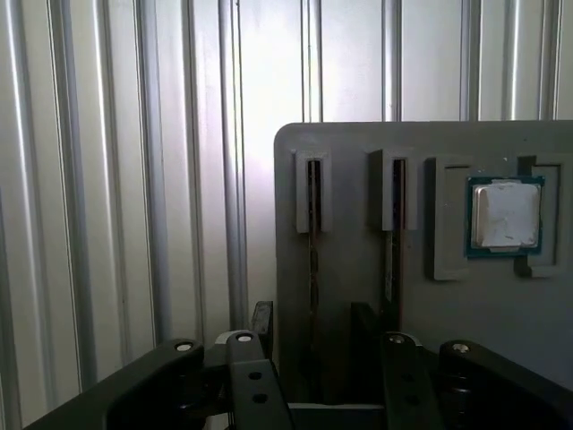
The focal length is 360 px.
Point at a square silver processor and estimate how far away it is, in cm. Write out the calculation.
Pixel: (503, 216)
Edges: (472, 213), (539, 216)
Span in pixels = √((539 - 472)² + (216 - 213)²) = 67 px
Real span ≈ 3.2 cm
Depth = focal length · real span / span in pixels = 360 · 3.2 / 67 = 17.2 cm
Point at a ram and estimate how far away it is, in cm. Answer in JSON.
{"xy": [312, 228], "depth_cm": 15.3}
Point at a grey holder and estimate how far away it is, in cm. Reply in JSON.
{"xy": [351, 260], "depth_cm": 17.0}
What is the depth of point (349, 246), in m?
0.169
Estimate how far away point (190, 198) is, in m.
0.174
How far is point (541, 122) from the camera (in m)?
0.168
